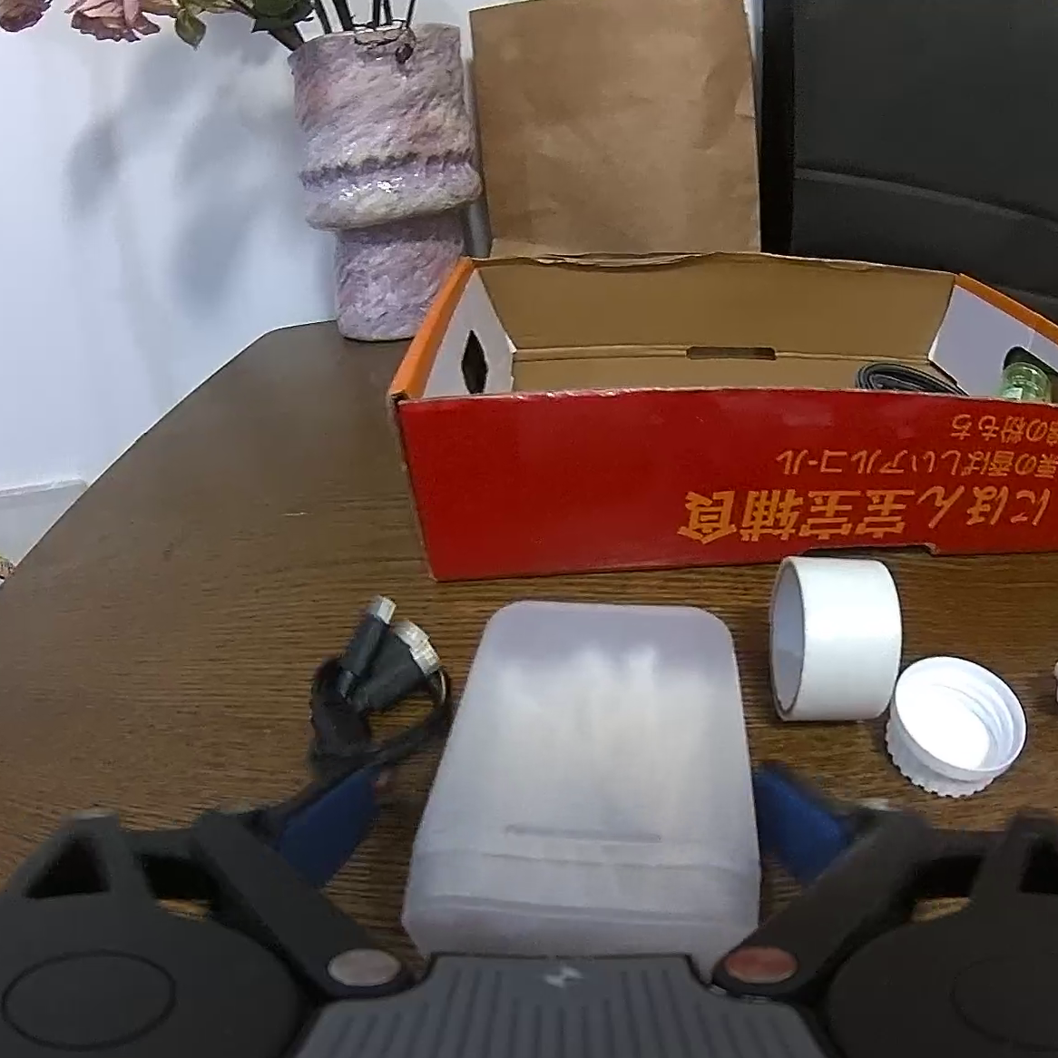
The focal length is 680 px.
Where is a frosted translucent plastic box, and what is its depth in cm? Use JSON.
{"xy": [597, 724], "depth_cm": 13.4}
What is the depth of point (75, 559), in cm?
27.1
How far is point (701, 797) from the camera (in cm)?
11.9
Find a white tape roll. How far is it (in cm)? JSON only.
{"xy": [837, 638], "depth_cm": 15.4}
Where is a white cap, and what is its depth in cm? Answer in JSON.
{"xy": [955, 724], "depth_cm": 15.6}
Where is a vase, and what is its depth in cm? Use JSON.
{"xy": [388, 180], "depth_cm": 37.9}
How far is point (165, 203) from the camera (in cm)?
48.6
